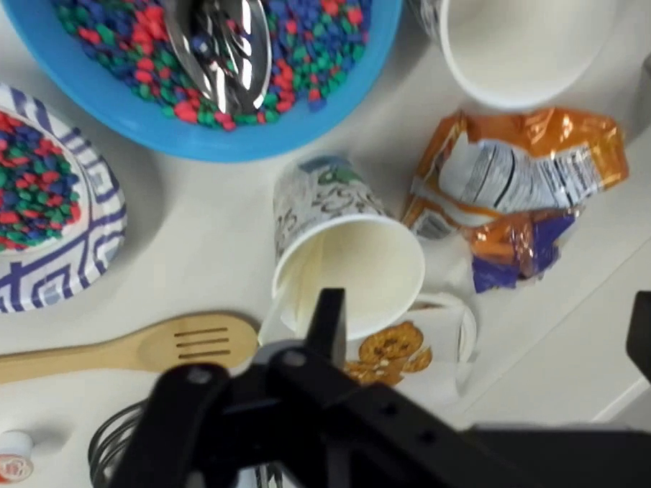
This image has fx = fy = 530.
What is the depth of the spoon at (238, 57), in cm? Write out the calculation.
Actual span ≈ 4.6 cm
Edges: (177, 57), (271, 57)
Apparent span = 271 - 177 = 94 px
Distance from the camera = focal length * actual span / apparent span = 530 * 4.6 / 94 = 25.9 cm
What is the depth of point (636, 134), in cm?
43.8
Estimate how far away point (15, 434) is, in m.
0.43
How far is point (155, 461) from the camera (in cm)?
8.7
